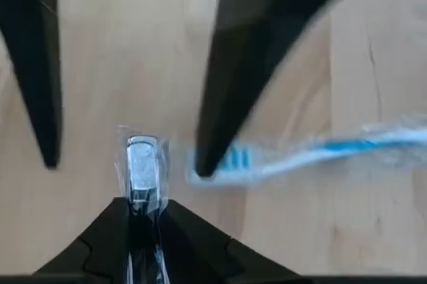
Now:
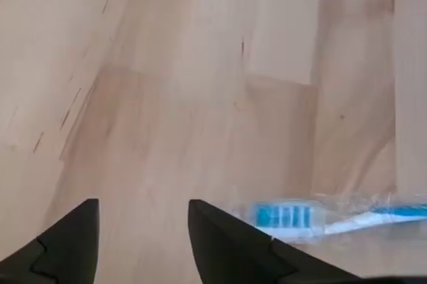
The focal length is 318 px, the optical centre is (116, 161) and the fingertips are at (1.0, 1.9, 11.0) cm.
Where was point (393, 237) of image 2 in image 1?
[327, 173]
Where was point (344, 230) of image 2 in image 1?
[281, 169]
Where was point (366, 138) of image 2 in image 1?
[304, 79]
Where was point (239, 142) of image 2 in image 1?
[181, 87]
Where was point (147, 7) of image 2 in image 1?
out of view
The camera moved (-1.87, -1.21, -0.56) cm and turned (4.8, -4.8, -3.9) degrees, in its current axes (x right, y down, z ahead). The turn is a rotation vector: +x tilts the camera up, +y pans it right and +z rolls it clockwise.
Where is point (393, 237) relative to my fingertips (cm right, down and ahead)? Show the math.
Match in image 1: (327, 173)
Lens distortion: small, but the shift is too small to rely on once the turn is undone
Depth by eye ≈ 16.8 cm
Right of the camera ≈ 14.9 cm
Down from the camera ≈ 4.1 cm
Offset = (right, down, depth) − fingertips = (14.9, 4.1, 16.8) − (1.0, 1.9, 11.0) = (13.9, 2.2, 5.8) cm
Would the fingertips close on that exact spot? no
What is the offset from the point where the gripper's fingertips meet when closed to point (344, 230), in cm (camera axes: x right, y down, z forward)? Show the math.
Match in image 1: (281, 169)
Lens distortion: small
With the camera's turn undone = (281, 169) rotated by (-4.8, 4.8, 3.9) degrees = (316, 210)
Parallax in x = 316 − 344 = -28 px
Pixels from centre = 316 − 116 = 200 px
Depth = (focal length × move right − pixels from centre × move ahead) ÷ parallax = (318 × (-1.87) − 200 × (-0.56)) ÷ (-28) = (-594.66 − (-112)) ÷ (-28) = -482.66 ÷ (-28) = 17.2 cm
Right of the camera ≈ 12.5 cm
Down from the camera ≈ 3.8 cm
Offset = (right, down, depth) − fingertips = (12.5, 3.8, 17.2) − (1.0, 1.9, 11.0) = (11.5, 1.9, 6.2) cm
Would the fingertips close on that exact spot? no
